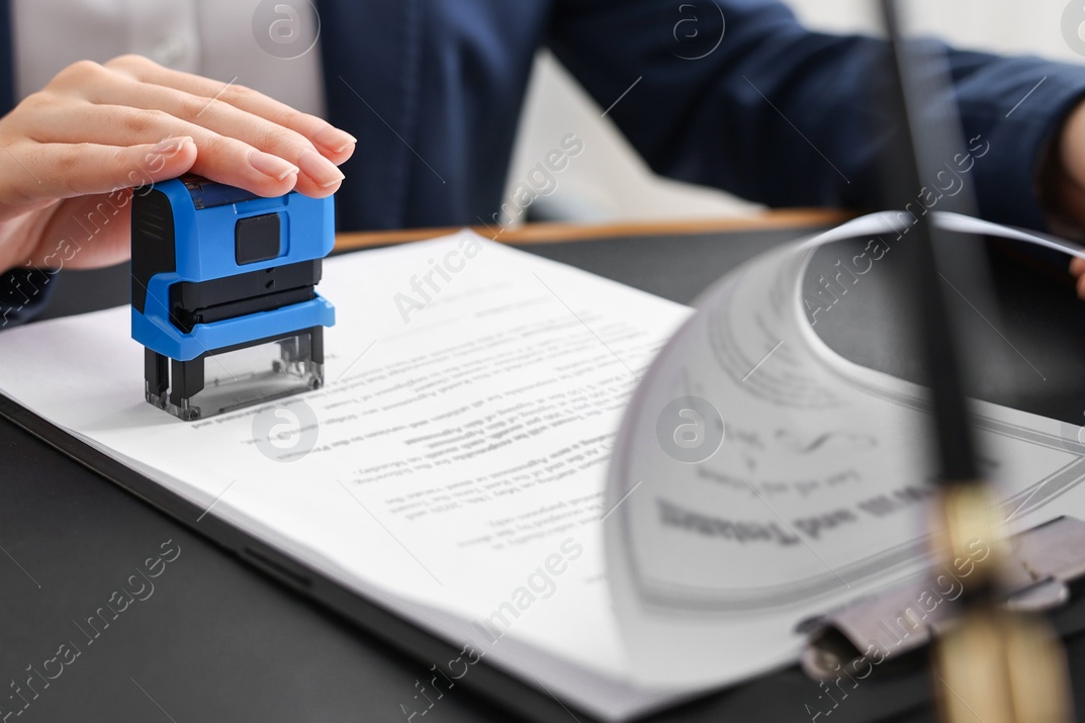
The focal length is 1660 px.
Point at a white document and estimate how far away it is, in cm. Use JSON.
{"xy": [463, 457], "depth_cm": 49.6}
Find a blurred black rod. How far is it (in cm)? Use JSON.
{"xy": [916, 169], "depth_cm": 31.2}
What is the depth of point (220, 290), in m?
0.505
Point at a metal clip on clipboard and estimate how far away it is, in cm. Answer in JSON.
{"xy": [940, 605], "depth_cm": 41.1}
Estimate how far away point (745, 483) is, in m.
0.411
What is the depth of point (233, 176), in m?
0.499
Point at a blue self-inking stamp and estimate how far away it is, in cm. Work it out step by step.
Location: (227, 295)
Edge pixels: (223, 185), (230, 409)
Span in pixels = √((230 − 223)² + (409 − 185)²) = 224 px
Actual span ≈ 6.9 cm
Depth = focal length × actual span ÷ span in pixels = 1660 × 6.9 ÷ 224 = 51.1 cm
